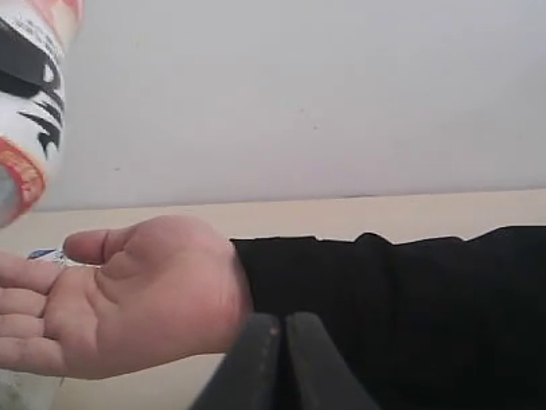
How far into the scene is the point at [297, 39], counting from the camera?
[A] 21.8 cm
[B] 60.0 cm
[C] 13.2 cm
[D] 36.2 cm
[B]
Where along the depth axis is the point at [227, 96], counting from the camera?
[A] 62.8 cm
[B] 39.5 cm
[A]
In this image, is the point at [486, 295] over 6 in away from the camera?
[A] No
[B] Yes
[B]
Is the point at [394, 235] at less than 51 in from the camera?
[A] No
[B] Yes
[B]
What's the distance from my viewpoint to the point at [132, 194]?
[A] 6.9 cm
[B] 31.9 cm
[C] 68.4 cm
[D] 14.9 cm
[C]
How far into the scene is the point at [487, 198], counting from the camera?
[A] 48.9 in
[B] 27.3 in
[B]
